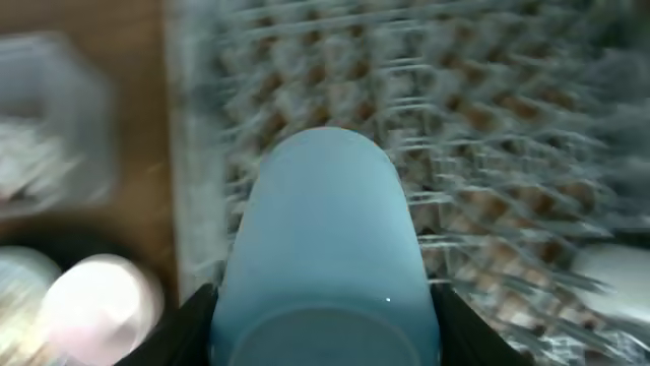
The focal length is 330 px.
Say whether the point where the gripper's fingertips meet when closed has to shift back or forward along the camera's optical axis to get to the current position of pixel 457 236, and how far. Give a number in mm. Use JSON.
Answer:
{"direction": "forward", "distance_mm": 288}

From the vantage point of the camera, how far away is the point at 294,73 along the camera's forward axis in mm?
413

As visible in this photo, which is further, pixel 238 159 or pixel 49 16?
pixel 49 16

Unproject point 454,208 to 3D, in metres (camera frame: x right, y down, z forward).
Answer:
(0.155, 0.031, 0.386)

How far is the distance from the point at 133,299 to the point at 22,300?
174 mm

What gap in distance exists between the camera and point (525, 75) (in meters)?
0.39

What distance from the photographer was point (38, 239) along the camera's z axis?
44.5cm

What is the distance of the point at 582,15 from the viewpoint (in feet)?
1.26

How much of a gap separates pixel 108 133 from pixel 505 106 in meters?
0.51

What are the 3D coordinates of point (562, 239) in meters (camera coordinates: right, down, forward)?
(0.272, 0.064, 0.370)

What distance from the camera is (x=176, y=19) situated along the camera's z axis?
17.88 inches

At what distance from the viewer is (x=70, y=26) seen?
473 millimetres

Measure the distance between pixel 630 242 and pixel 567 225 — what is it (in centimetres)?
6.3

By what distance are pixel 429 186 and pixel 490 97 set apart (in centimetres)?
12.8

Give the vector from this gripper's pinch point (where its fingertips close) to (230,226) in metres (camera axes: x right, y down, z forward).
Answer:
(-0.107, 0.016, 0.288)

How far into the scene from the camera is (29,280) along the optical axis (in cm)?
43.3

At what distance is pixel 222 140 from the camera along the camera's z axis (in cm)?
39.1

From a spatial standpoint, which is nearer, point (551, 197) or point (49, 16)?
point (551, 197)

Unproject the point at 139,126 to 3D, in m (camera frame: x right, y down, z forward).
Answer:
(-0.248, -0.076, 0.445)

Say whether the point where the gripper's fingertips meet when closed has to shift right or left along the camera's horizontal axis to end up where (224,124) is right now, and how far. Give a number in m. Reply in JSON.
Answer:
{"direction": "left", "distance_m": 0.118}

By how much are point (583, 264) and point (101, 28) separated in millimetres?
690

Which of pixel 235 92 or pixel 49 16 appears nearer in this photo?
pixel 235 92

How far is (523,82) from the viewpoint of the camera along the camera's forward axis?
38.6 centimetres

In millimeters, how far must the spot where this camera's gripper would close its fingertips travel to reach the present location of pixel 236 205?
328

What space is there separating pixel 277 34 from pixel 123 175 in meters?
0.28
